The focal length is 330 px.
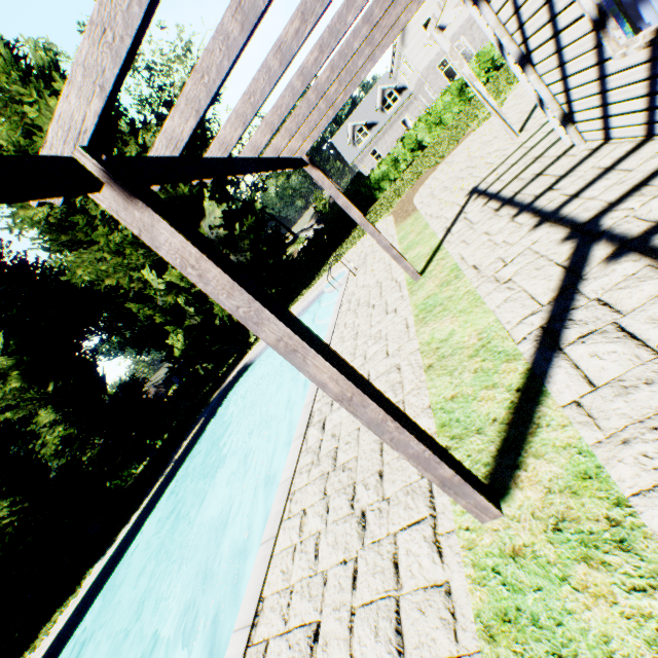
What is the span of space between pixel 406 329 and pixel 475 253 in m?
1.61

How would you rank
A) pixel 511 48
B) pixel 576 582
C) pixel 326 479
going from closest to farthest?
pixel 576 582 < pixel 326 479 < pixel 511 48

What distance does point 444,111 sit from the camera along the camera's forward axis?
23469 mm

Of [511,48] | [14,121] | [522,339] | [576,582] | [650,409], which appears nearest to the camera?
[576,582]

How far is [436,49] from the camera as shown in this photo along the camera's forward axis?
29.3 m

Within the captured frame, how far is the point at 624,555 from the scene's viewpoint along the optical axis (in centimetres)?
155

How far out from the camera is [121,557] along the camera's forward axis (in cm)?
1075

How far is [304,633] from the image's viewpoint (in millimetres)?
2646

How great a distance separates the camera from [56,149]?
1.49 meters

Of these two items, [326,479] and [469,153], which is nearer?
[326,479]

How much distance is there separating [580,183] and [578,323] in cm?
262

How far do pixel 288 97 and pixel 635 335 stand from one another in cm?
361

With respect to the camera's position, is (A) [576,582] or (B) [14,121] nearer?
(A) [576,582]

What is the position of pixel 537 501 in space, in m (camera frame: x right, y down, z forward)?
(1.27, 1.05, 2.01)

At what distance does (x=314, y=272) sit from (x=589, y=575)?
2412 cm

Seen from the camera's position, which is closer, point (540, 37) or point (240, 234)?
point (540, 37)

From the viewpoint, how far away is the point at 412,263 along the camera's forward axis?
737 cm

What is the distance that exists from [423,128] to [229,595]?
93.4ft

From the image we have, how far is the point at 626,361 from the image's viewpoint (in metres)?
2.17

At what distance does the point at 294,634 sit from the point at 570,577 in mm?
2240

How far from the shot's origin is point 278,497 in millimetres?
4516

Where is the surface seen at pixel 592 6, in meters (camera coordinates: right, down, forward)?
(2.51, -3.07, 3.13)

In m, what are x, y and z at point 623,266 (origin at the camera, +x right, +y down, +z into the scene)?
(2.45, -0.52, 2.73)
